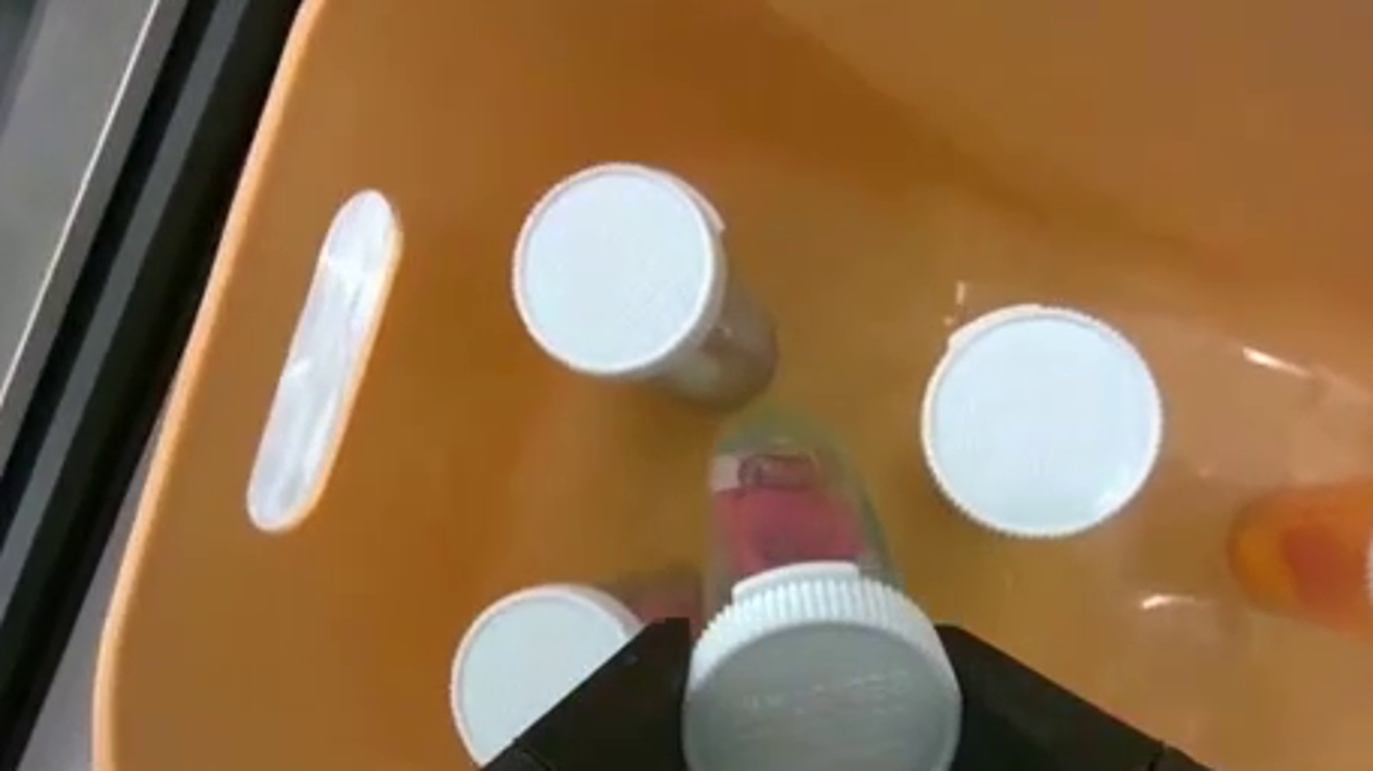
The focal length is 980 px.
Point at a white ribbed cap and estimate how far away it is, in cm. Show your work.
Location: (615, 254)
Opposite edges: (618, 164), (618, 377)
Apparent size = 377 - 164 = 213 px
Actual size ≈ 2.7 cm
Distance = focal length · actual size / apparent size = 980 · 2.7 / 213 = 12.4 cm
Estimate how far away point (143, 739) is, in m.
0.12
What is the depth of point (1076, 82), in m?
0.12
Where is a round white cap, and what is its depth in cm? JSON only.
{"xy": [823, 697], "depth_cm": 9.0}
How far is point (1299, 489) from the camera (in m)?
0.16
